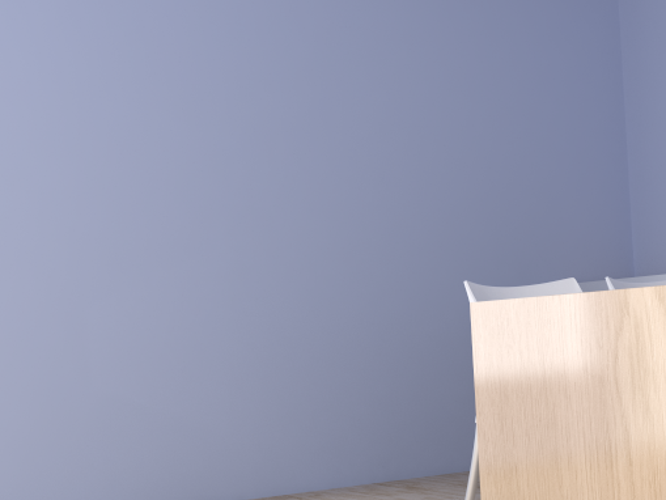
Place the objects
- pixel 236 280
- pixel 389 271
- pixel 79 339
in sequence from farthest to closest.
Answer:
pixel 389 271 > pixel 236 280 > pixel 79 339

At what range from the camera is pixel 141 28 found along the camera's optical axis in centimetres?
465

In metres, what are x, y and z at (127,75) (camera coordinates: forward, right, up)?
(4.60, -0.81, 0.68)

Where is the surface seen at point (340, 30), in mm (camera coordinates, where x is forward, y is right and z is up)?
(5119, 33, 950)

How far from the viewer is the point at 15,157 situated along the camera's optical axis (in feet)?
14.2

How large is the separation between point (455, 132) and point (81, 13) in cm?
180

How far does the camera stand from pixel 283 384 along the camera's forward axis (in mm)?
4815

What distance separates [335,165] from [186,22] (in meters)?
0.87

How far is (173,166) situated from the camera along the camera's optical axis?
4.66 metres

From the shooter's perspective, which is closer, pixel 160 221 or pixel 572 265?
pixel 160 221

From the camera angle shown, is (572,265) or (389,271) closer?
(389,271)

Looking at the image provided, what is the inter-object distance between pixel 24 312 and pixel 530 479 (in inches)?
84.3

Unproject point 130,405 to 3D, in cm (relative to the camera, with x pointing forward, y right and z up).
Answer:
(447, -79, -60)

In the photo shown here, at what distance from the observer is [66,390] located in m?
4.35

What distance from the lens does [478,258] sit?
5392 millimetres

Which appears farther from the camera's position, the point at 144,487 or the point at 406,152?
the point at 406,152

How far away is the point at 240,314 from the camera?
15.6 feet

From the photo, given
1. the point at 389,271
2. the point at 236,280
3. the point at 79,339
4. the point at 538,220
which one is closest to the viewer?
the point at 79,339

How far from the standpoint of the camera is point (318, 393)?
4.90m

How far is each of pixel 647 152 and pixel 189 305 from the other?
2.53 meters

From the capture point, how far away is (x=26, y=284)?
431 cm

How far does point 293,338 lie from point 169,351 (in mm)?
563

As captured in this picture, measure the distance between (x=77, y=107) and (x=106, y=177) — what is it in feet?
0.93
